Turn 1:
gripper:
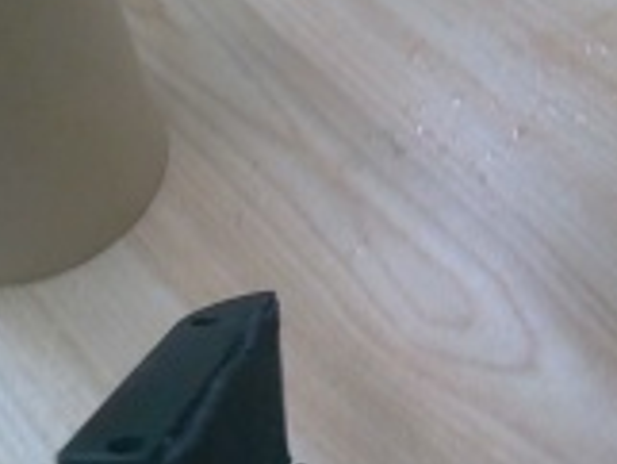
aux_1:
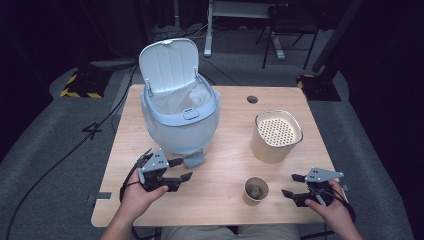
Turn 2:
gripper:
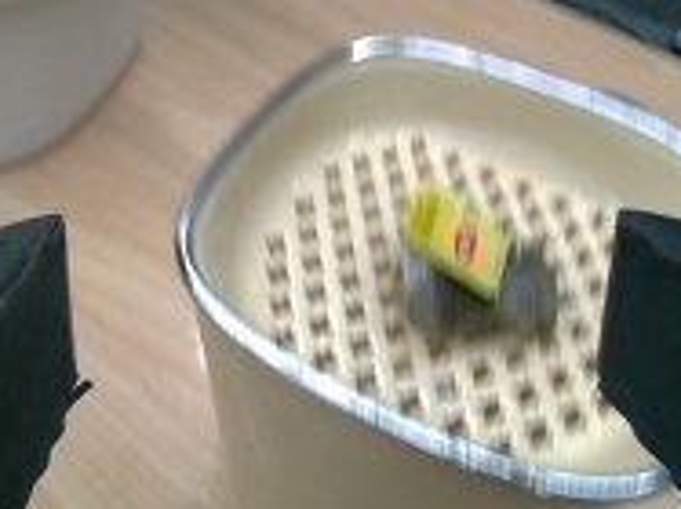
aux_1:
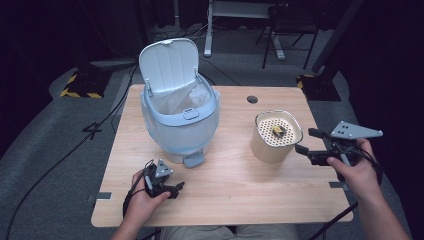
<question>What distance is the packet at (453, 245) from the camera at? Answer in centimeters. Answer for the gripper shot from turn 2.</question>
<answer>22.3 centimeters</answer>
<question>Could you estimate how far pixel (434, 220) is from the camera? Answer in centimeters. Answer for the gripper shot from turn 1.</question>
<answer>15.8 centimeters</answer>
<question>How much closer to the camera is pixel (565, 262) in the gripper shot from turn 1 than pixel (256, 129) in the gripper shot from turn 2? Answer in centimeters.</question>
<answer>8.6 centimeters</answer>
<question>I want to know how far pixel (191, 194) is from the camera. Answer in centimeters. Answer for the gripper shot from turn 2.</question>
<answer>21.2 centimeters</answer>
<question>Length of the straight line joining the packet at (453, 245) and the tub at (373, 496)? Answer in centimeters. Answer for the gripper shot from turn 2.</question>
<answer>7.0 centimeters</answer>
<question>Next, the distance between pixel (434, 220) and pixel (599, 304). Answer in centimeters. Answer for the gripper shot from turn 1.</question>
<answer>3.5 centimeters</answer>
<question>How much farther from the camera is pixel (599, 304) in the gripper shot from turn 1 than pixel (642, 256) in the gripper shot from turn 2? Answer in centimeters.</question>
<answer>4.8 centimeters</answer>
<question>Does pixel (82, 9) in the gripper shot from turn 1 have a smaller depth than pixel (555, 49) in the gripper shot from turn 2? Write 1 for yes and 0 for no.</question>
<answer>1</answer>
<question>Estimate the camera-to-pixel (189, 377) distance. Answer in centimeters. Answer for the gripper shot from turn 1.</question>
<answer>7.9 centimeters</answer>
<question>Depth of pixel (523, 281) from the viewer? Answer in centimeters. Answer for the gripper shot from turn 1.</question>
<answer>14.8 centimeters</answer>
